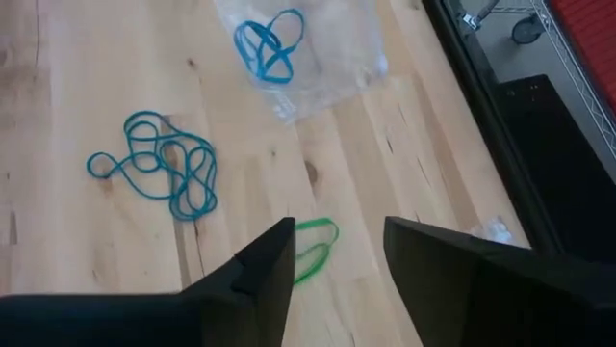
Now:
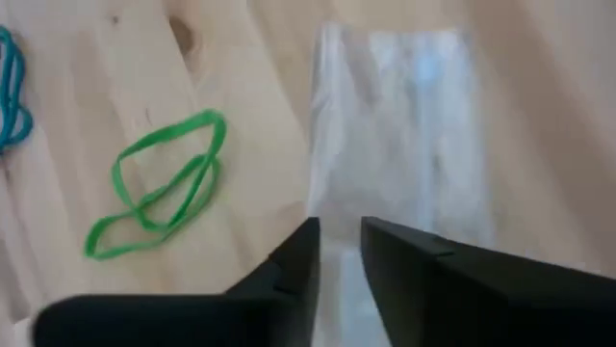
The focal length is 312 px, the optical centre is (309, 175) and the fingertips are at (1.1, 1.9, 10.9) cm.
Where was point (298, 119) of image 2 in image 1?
[370, 232]
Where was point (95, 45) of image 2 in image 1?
[261, 166]
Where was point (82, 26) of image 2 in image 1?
[253, 152]
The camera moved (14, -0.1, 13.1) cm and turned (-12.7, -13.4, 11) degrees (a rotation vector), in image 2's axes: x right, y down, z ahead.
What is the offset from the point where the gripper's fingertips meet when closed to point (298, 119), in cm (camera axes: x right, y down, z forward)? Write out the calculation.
Same point in image 1: (370, 232)
Lens distortion: small
Corrected for the turn = (370, 232) rotated by (12.7, 13.4, -11) degrees = (453, 143)
Shift in x = 453 − 298 = 155 px
Pixels from centre = 453 − 309 = 144 px
Depth = (focal length × move right − pixels from centre × move ahead) ÷ shift = (312 × 14 − 144 × 13.1) ÷ 155 = (4368 − 1886.4) ÷ 155 = 2481.6 ÷ 155 = 16.0 cm
Right of the camera = (x − centre x) × depth ÷ focal length = (298 − 309) × 16.0 ÷ 312 = -0.6 cm
Down from the camera = (y − centre y) × depth ÷ focal length = (119 − 175) × 16.0 ÷ 312 = -2.9 cm
From the fingertips = (right, down, depth) − fingertips = (-0.6, -2.9, 16.0) − (1.1, 1.9, 10.9) = (-1.7, -4.8, 5.1) cm
Is that point where the fingertips would close? no
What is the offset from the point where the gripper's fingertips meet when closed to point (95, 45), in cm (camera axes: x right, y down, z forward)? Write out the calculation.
Same point in image 1: (261, 166)
Lens distortion: small
Corrected for the turn = (261, 166) rotated by (12.7, 13.4, -11) degrees = (326, 98)
Shift in x = 326 − 95 = 231 px
Pixels from centre = 326 − 309 = 17 px
Depth = (focal length × move right − pixels from centre × move ahead) ÷ shift = (312 × 14 − 17 × 13.1) ÷ 231 = (4368 − 222.7) ÷ 231 = 4145.3 ÷ 231 = 17.9 cm
Right of the camera ≈ -12.4 cm
Down from the camera ≈ -7.5 cm
From the fingertips = (right, down, depth) − fingertips = (-12.4, -7.5, 17.9) − (1.1, 1.9, 10.9) = (-13.5, -9.4, 7.0) cm
Is that point where the fingertips would close? no
